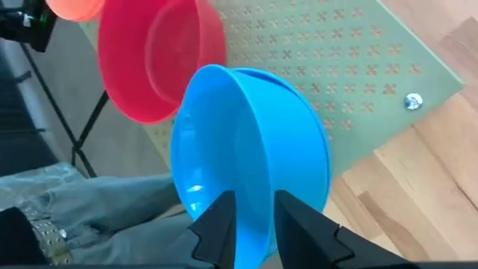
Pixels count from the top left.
For the perforated green plate at x=335, y=44 to end up horizontally centred in the image, which way sideways does it need to move? -> Left.
Holding the camera still, in which sideways direction must the red bowl at x=161, y=36 be moved to be centred in the image? -> Right.
In the camera view, which way is the perforated green plate at x=335, y=44 from the blue bowl at x=218, y=153: left or right? -> Right.
Would 5.2 cm of travel straight ahead put the fingertips short of the blue bowl at x=218, y=153? (yes/no) -> Yes.
To land on the blue bowl at x=218, y=153, should the red bowl at x=161, y=36 move up or down on screen? -> Down.
To get to the perforated green plate at x=335, y=44, what vertical direction in the photo does the blue bowl at x=218, y=153 need to move in? -> Up.
